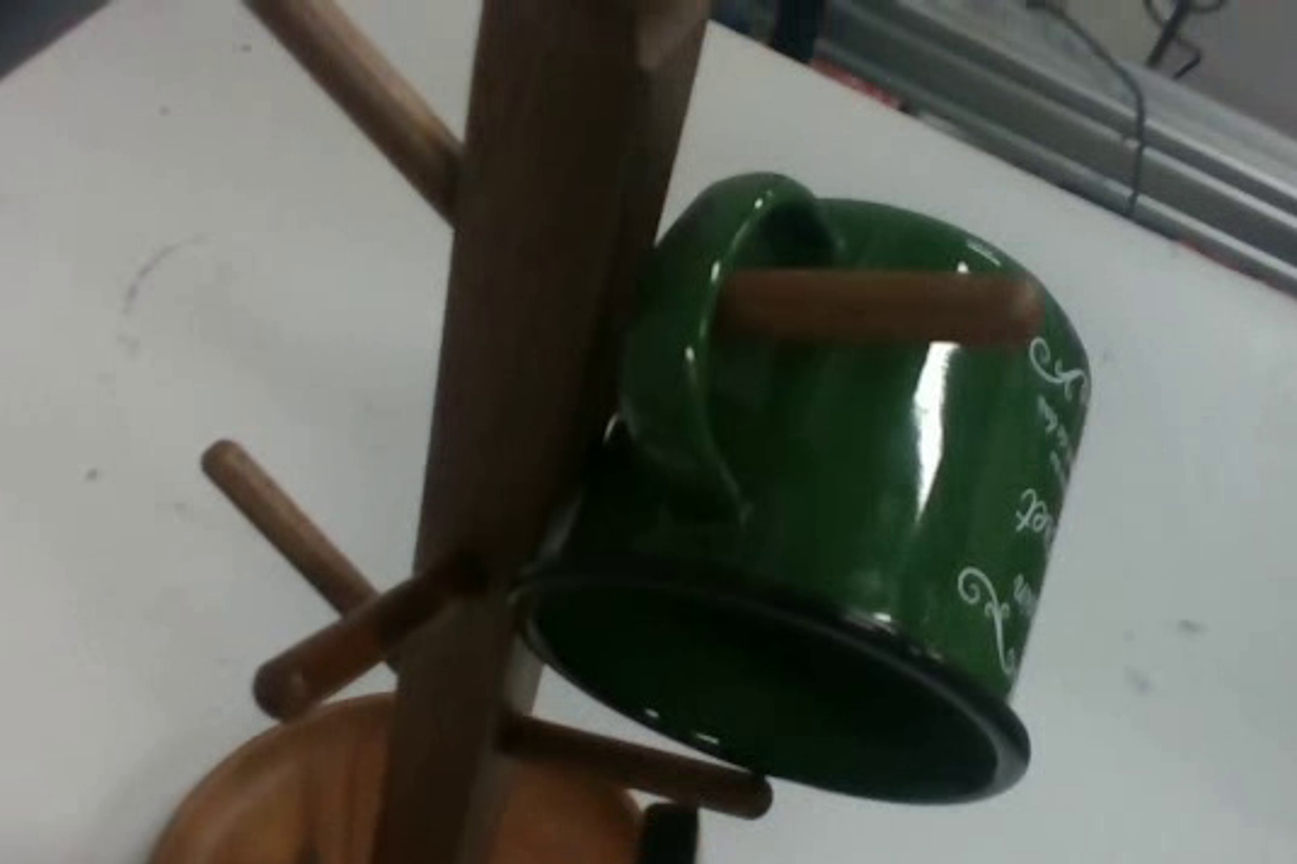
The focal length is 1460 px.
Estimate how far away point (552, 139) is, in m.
0.194
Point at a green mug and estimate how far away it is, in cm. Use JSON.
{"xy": [792, 567], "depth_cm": 22.0}
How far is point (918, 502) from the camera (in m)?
0.229
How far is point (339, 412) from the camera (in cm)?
54.5
